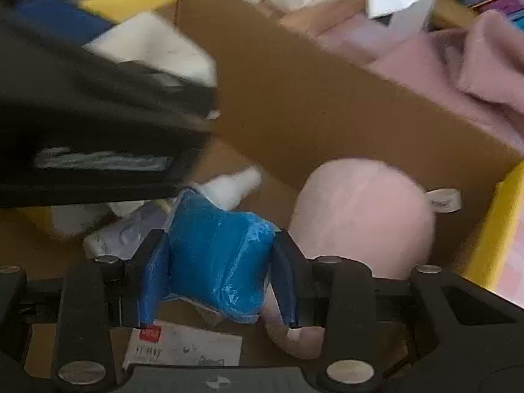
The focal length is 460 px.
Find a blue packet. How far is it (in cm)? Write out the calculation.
Position in the image: (218, 249)
Edges: (200, 304), (236, 212)
Apparent span = √((236 - 200)² + (304 - 212)²) = 99 px
Real span ≈ 2.9 cm
Distance = focal length · real span / apparent span = 460 · 2.9 / 99 = 13.5 cm
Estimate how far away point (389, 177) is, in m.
0.217
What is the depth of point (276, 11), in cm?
39.5
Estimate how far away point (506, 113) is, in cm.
39.7
